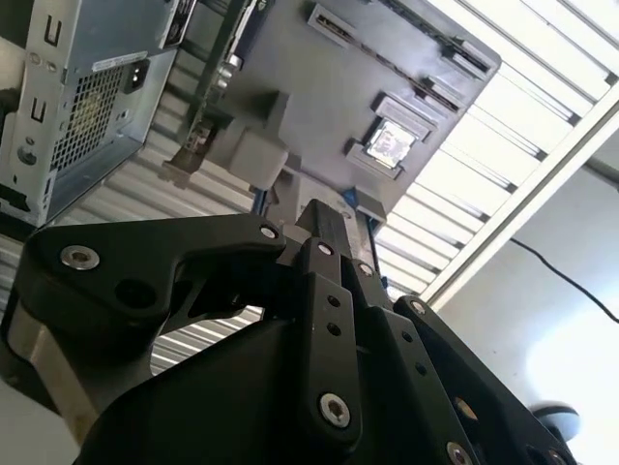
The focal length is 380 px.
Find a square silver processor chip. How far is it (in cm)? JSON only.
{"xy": [390, 144], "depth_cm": 33.9}
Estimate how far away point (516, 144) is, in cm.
36.0
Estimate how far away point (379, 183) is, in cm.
37.0
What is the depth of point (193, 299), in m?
0.096
